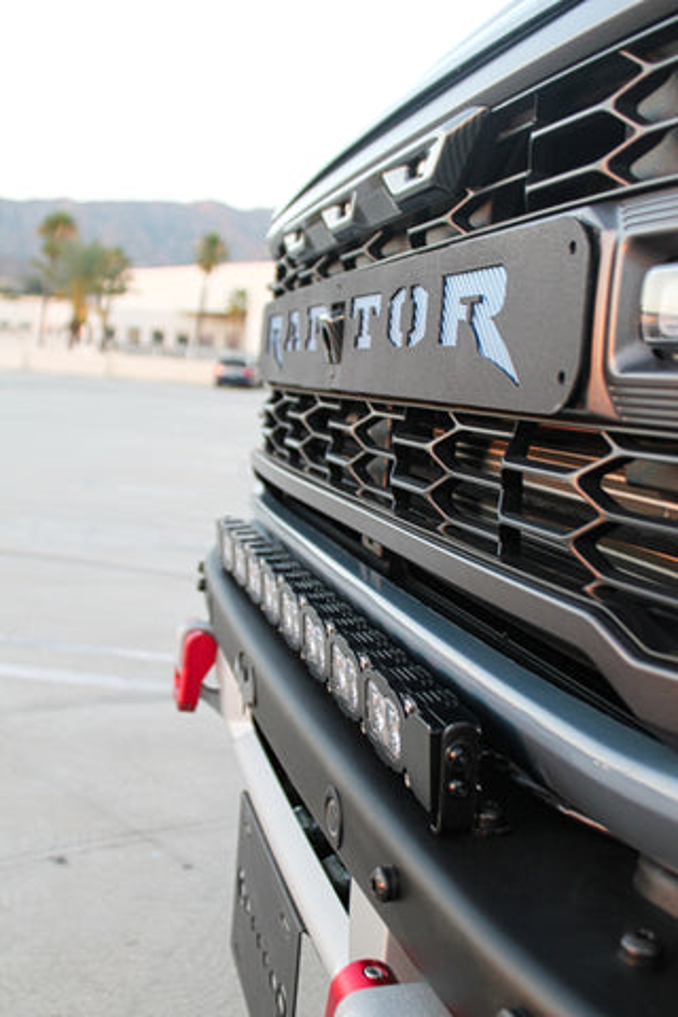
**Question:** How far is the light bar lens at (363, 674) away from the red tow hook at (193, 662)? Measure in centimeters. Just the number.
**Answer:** 71

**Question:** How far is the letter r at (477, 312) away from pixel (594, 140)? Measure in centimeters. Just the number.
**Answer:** 21

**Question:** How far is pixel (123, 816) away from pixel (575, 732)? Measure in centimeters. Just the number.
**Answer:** 139

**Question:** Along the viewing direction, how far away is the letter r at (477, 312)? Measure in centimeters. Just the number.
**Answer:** 161

